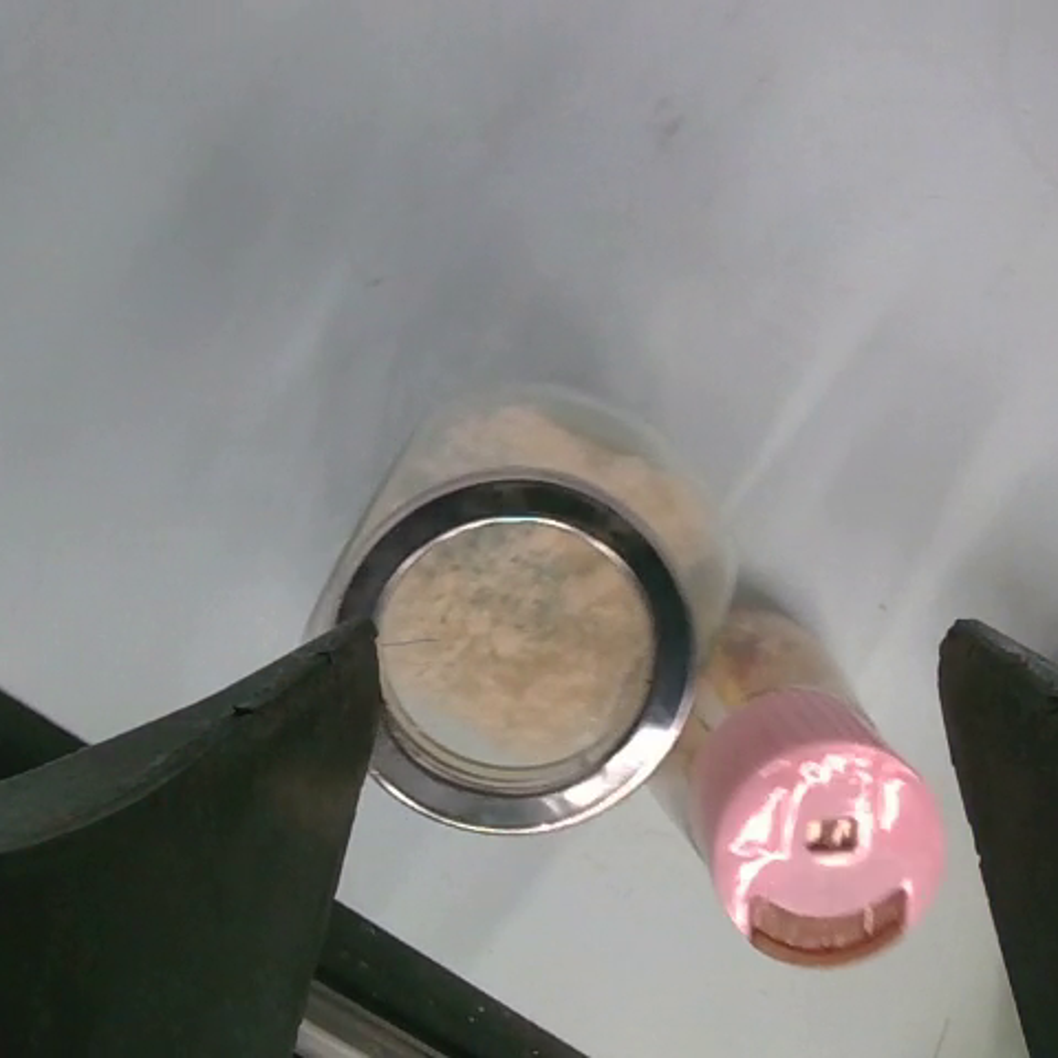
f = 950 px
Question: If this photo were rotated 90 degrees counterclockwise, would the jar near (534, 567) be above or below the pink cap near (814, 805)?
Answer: below

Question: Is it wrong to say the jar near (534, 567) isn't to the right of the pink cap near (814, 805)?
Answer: no

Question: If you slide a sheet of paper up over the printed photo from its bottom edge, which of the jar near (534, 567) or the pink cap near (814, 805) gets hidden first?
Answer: the pink cap

